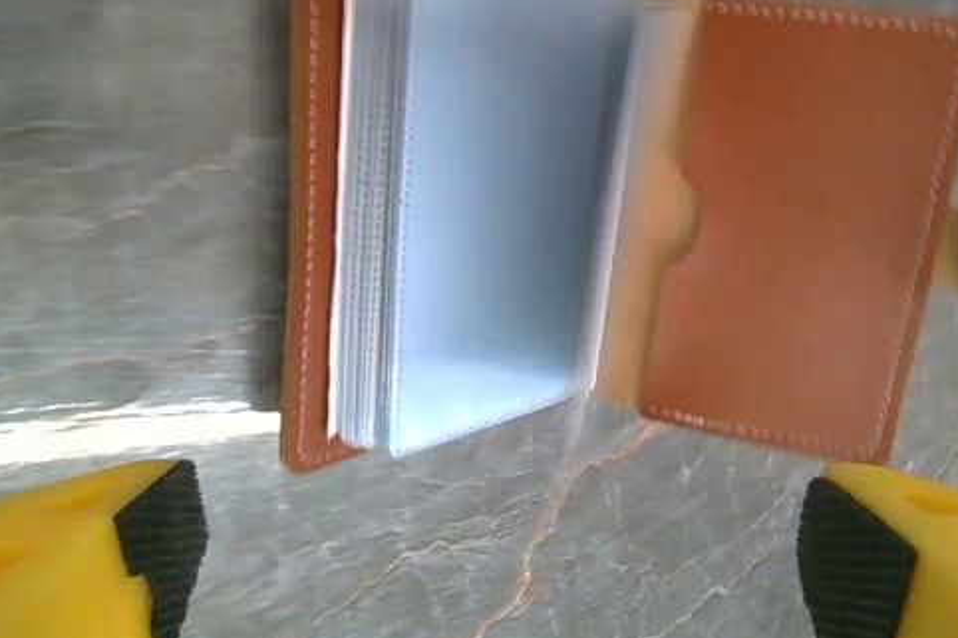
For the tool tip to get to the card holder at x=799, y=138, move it 2.6 inches to the right, 0.4 inches up and 3.7 inches forward.
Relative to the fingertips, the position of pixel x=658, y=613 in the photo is lower.
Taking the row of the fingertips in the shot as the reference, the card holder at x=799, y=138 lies above it.
